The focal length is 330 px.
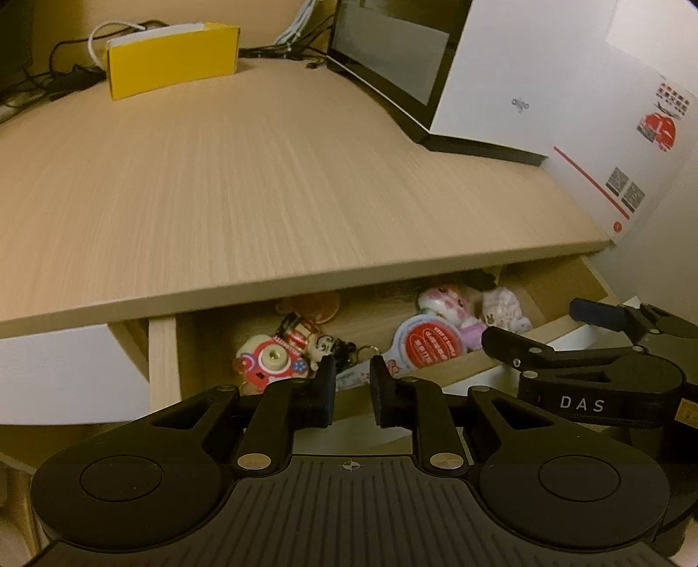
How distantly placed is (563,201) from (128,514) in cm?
38.4

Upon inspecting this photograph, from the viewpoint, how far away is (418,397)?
9.0 centimetres

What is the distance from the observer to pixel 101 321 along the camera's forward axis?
0.127 meters

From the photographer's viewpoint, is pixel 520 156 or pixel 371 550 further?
pixel 520 156

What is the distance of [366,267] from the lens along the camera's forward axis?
0.164m

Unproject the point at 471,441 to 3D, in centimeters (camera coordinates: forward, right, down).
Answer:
(7.9, 3.6, 4.2)

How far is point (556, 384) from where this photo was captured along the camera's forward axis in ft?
0.387

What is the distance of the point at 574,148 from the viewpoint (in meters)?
0.265

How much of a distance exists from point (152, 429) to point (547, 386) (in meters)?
0.150

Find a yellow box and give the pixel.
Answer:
[175,61]

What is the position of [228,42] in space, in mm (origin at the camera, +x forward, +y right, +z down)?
(321, -147, -325)

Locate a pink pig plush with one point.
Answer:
(445, 303)

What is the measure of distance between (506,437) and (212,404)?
75mm

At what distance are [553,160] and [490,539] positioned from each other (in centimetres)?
39.0

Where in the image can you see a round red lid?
(430, 345)

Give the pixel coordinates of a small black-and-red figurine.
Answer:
(323, 345)

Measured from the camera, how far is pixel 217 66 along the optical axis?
0.339 m

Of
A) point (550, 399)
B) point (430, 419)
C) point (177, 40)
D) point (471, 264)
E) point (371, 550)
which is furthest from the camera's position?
point (177, 40)

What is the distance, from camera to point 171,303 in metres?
0.137

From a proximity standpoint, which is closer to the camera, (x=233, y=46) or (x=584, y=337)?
(x=584, y=337)

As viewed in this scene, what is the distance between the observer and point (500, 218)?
8.54 inches
